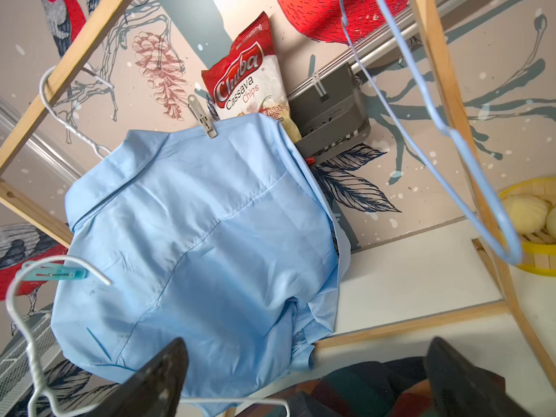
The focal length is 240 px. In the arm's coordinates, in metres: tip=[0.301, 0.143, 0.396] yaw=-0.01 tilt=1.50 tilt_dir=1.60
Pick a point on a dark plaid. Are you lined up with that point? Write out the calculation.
Dark plaid: at (376, 395)
Where the gripper would land, going straight down: below the image
Gap right in the image: about -0.046 m
Gap up in the image: about 0.088 m
Image right, in the arm's axes = (cos(yaw), sin(yaw)) = (cos(-0.01), sin(-0.01)) = (1.000, -0.010)
Image up, in the arm's axes = (-sin(yaw), cos(yaw)) = (0.010, 1.000)
Move = gap right * image right + gap up * image up = -0.046 * (1.000, -0.010) + 0.088 * (0.010, 1.000) = (-0.045, 0.088) m
New position = tip + move = (0.301, 0.143) + (-0.045, 0.088) = (0.256, 0.231) m
Distance to move = sqrt((-0.045)^2 + 0.088^2) = 0.099 m
Lined up (within 0.02 m)? 0.099 >= 0.02, so no
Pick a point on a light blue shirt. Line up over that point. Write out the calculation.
Light blue shirt: at (202, 219)
Where the gripper would land, going straight down: below the image
Gap right in the image: about -0.183 m
Gap up in the image: about 0.241 m
Image right, in the arm's axes = (cos(yaw), sin(yaw)) = (cos(-0.01), sin(-0.01)) = (1.000, -0.010)
Image up, in the arm's axes = (-sin(yaw), cos(yaw)) = (0.010, 1.000)
Move = gap right * image right + gap up * image up = -0.183 * (1.000, -0.010) + 0.241 * (0.010, 1.000) = (-0.181, 0.243) m
New position = tip + move = (0.301, 0.143) + (-0.181, 0.243) = (0.120, 0.386) m
Distance to move = sqrt((-0.181)^2 + 0.243^2) = 0.303 m
Already lined up (within 0.02 m)? 0.303 >= 0.02, so no
